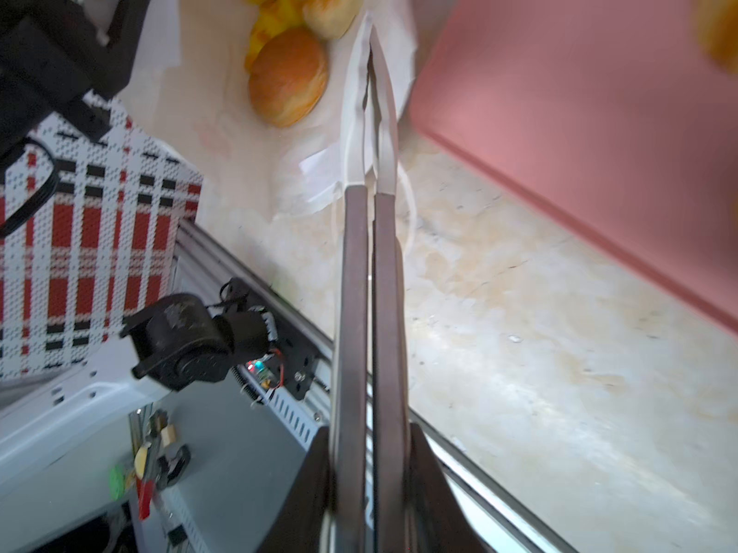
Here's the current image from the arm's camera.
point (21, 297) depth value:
46 cm
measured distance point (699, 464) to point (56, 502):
105 cm
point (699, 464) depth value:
19 cm
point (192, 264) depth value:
55 cm
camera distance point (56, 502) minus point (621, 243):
46 cm
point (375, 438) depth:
7 cm
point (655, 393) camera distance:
20 cm
